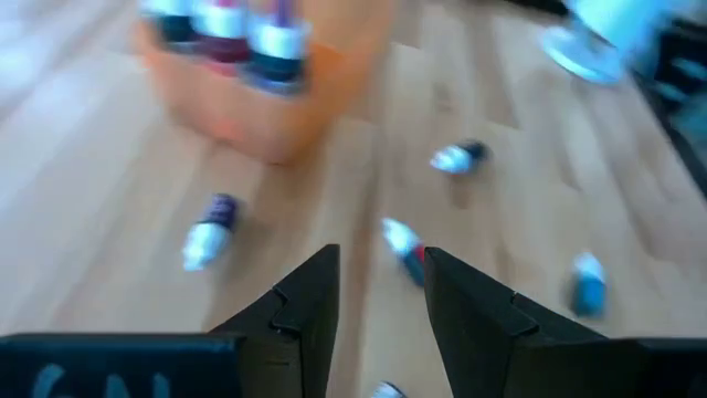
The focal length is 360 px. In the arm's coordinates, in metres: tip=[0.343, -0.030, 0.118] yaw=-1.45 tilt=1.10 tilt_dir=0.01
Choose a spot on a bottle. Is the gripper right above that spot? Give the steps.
Bottle: at (210, 233)
Spot straight below the gripper: (333, 376)
Error right in the image ≈ -0.079 m
Error up in the image ≈ 0.066 m
Image right, in the arm's axes = (cos(yaw), sin(yaw)) = (cos(-1.45), sin(-1.45)) = (0.121, -0.993)
Image up, in the arm's axes = (-sin(yaw), cos(yaw)) = (0.993, 0.121)
Move = error right × image right + error up × image up = -0.079 × (0.121, -0.993) + 0.066 × (0.993, 0.121) = (0.056, 0.086) m
Goal = tip + move = (0.343, -0.030) + (0.056, 0.086) = (0.399, 0.056) m
Length of the move = √(0.056² + 0.086²) = 0.103 m
Lined up (within 0.02 m)? 0.103 ≥ 0.02, so no
